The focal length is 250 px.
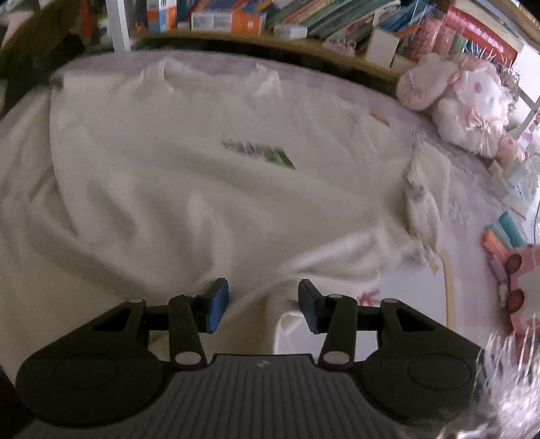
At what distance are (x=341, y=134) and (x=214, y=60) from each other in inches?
10.56

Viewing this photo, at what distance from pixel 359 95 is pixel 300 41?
163 millimetres

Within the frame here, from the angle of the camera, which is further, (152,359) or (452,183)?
(452,183)

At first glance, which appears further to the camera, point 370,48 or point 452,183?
point 370,48

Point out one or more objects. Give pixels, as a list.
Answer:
- cream T-shirt [201, 176]
- pink plush toy [462, 97]
- pink toy car [519, 281]

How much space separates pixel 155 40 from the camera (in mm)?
427

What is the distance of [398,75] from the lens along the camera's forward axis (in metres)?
0.362

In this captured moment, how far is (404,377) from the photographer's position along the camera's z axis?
44 millimetres

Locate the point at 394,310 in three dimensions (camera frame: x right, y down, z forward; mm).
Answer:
(46, 30, 75)

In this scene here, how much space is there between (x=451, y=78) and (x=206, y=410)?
0.483 meters

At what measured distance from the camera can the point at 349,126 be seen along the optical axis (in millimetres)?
295

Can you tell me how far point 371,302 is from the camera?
0.583 feet

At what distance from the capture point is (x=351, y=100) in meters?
0.342

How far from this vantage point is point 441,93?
0.296 m

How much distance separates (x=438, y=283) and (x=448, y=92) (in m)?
0.320

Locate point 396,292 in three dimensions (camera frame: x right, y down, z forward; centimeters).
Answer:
(11.8, 5.9, 19.3)

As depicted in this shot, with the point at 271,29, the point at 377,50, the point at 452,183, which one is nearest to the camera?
the point at 452,183

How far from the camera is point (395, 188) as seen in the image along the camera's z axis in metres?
0.245
